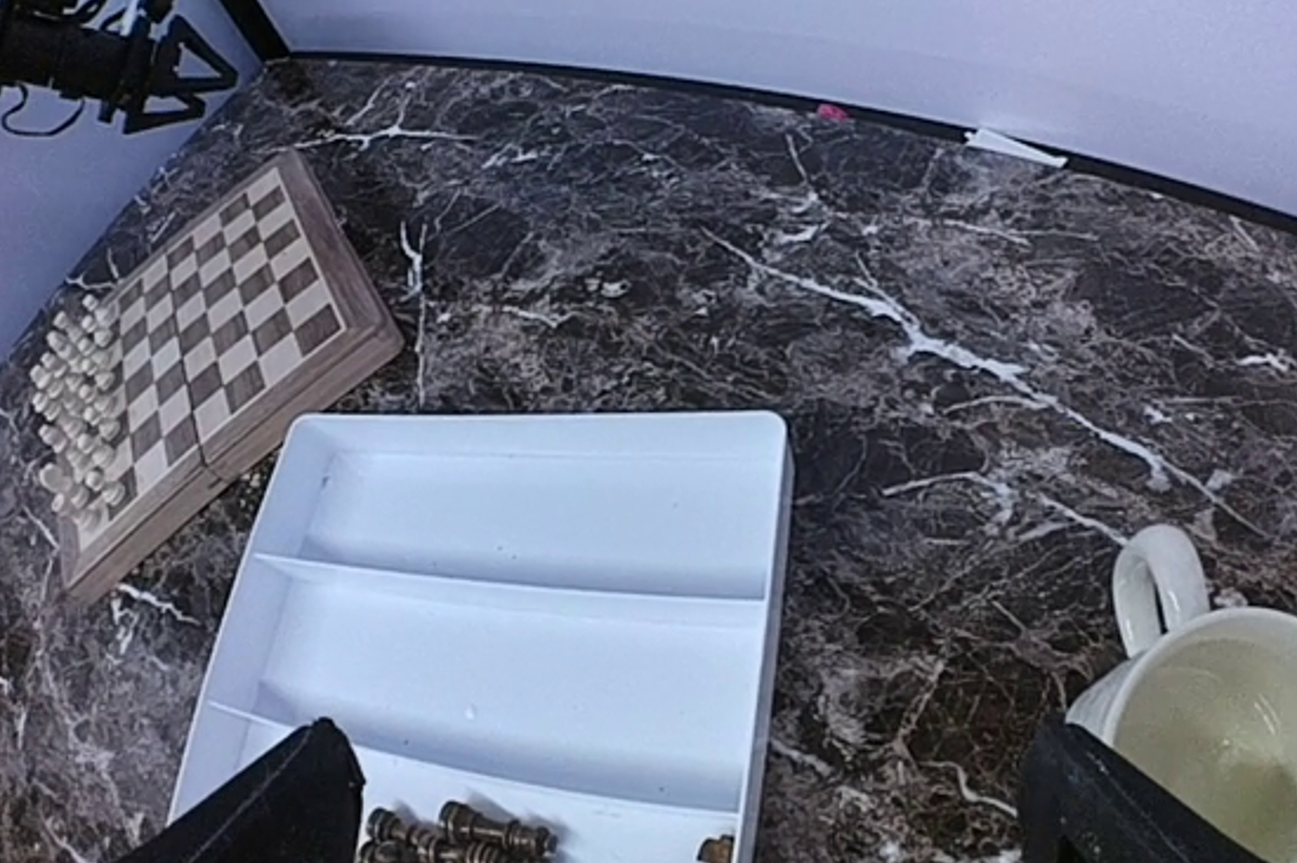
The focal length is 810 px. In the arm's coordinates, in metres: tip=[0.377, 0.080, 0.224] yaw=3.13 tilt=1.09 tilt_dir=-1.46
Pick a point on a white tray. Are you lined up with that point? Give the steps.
White tray: at (527, 607)
Spot straight below the gripper: (823, 847)
Gap right in the image ≈ -0.124 m
Gap up in the image ≈ 0.108 m
Image right, in the arm's axes = (cos(yaw), sin(yaw)) = (cos(3.13), sin(3.13)) = (-1.000, 0.012)
Image up, in the arm's axes = (-sin(yaw), cos(yaw)) = (-0.012, -1.000)
Move = gap right · image right + gap up · image up = -0.124 · (-1.000, 0.012) + 0.108 · (-0.012, -1.000) = (0.123, -0.109) m
Target = tip + move = (0.377, 0.080) + (0.123, -0.109) = (0.500, -0.029) m
Distance to move = √(0.123² + (-0.109)²) = 0.164 m
Lined up (within 0.02 m)? 0.164 ≥ 0.02, so no
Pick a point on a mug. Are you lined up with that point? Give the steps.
Mug: at (1269, 748)
Spot straight below the gripper: (823, 847)
Gap right in the image ≈ 0.172 m
Gap up in the image ≈ 0.007 m
Image right, in the arm's axes = (cos(yaw), sin(yaw)) = (cos(3.13), sin(3.13)) = (-1.000, 0.012)
Image up, in the arm's axes = (-sin(yaw), cos(yaw)) = (-0.012, -1.000)
Move = gap right · image right + gap up · image up = 0.172 · (-1.000, 0.012) + 0.007 · (-0.012, -1.000) = (-0.172, -0.005) m
Target = tip + move = (0.377, 0.080) + (-0.172, -0.005) = (0.205, 0.075) m
Distance to move = √((-0.172)² + (-0.005)²) = 0.172 m
Lined up (within 0.02 m)? 0.172 ≥ 0.02, so no
